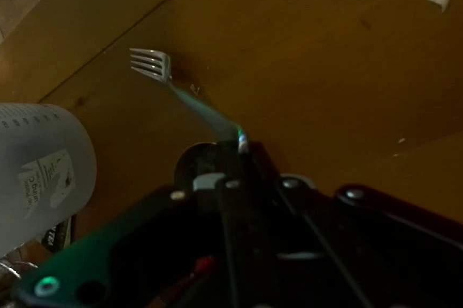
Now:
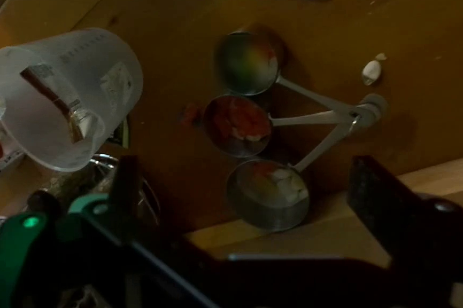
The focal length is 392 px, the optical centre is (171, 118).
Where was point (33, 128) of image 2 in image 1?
out of view
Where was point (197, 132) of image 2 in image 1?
hidden
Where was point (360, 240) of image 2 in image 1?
out of view
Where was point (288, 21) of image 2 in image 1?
[282, 144]
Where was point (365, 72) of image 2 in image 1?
hidden
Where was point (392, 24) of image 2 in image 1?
[430, 180]
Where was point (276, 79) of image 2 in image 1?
hidden
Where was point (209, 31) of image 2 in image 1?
[182, 137]
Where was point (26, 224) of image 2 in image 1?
on the gripper
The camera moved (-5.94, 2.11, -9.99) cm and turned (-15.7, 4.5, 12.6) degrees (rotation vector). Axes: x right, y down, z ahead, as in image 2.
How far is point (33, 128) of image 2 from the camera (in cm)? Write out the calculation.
Same point in image 1: out of view, so can't triangulate
Depth by eye ≈ 42.9 cm
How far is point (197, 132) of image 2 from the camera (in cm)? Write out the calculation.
Same point in image 1: hidden, so can't triangulate
Depth by eye ≈ 46.4 cm
